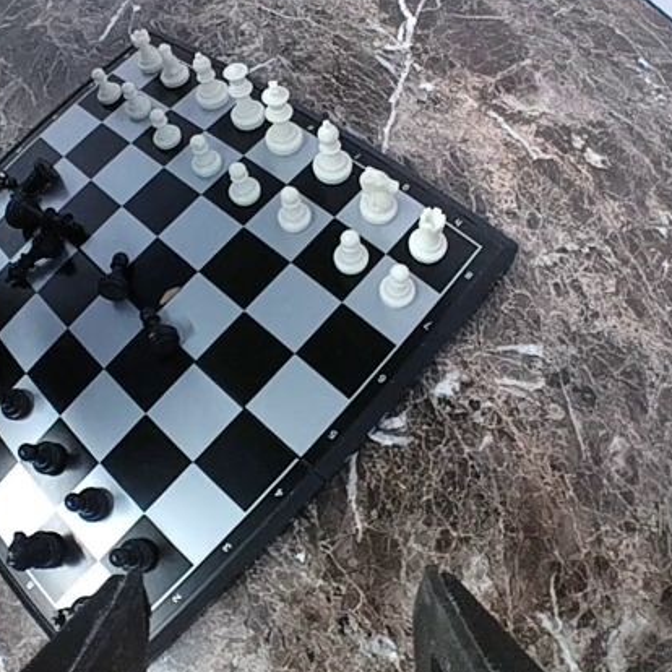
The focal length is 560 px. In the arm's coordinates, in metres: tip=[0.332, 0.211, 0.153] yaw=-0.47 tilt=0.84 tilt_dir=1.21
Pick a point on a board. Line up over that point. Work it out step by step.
Board: pixel (216, 440)
Where the gripper would land: (320, 565)
Offset right in the picture ~ -0.043 m
Offset up in the picture ~ 0.053 m
Picture right, in the arm's axes = (cos(yaw), sin(yaw)) = (cos(-0.47), sin(-0.47)) = (0.892, -0.453)
Picture up, in the arm's axes = (-sin(yaw), cos(yaw)) = (0.453, 0.892)
Move = offset right * picture right + offset up * picture up = -0.043 * (0.892, -0.453) + 0.053 * (0.453, 0.892) = (-0.014, 0.067) m
Goal = tip + move = (0.332, 0.211) + (-0.014, 0.067) = (0.318, 0.278) m
Distance to move = sqrt((-0.014)**2 + 0.067**2) = 0.068 m
Already lined up (within 0.02 m)? 0.068 >= 0.02, so no
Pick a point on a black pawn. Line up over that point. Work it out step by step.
Black pawn: pixel (93, 505)
Where the gripper would land: (320, 565)
Offset right in the picture ~ -0.097 m
Offset up in the picture ~ 0.023 m
Picture right, in the arm's axes = (cos(yaw), sin(yaw)) = (cos(-0.47), sin(-0.47)) = (0.892, -0.453)
Picture up, in the arm's axes = (-sin(yaw), cos(yaw)) = (0.453, 0.892)
Move = offset right * picture right + offset up * picture up = -0.097 * (0.892, -0.453) + 0.023 * (0.453, 0.892) = (-0.076, 0.064) m
Goal = tip + move = (0.332, 0.211) + (-0.076, 0.064) = (0.256, 0.275) m
Distance to move = sqrt((-0.076)**2 + 0.064**2) = 0.099 m
Already lined up (within 0.02 m)? 0.099 >= 0.02, so no
